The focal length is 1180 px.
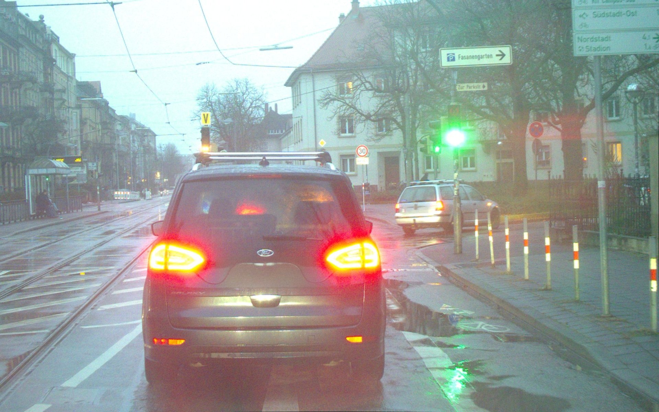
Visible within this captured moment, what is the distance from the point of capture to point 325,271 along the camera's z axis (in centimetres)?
812

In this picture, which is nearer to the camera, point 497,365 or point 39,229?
point 497,365

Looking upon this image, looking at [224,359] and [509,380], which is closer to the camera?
[224,359]

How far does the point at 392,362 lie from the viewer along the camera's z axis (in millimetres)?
8145

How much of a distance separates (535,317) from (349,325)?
592 cm

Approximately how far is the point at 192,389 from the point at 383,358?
4.38ft

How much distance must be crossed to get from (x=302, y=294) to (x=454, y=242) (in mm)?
20459

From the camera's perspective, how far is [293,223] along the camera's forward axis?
811cm

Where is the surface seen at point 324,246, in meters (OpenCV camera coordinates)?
(-0.02, 0.30, 8.08)

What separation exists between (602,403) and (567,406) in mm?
359

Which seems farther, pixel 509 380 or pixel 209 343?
pixel 509 380

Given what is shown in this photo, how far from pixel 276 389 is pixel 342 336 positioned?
1.99 feet

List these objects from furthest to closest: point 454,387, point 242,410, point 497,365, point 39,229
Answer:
point 39,229
point 497,365
point 454,387
point 242,410

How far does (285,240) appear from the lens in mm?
8103

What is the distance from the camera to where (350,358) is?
809 cm

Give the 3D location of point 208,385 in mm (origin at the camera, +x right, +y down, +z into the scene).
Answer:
(-816, 1246, 8041)

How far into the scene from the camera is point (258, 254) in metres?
8.07

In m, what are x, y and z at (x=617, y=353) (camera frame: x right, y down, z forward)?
(2.58, 1.34, 10.47)

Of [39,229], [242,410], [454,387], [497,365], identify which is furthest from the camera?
[39,229]

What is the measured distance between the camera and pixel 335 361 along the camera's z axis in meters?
8.13

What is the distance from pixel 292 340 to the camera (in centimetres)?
803

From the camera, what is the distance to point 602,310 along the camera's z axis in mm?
12858

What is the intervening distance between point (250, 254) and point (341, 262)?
64 centimetres
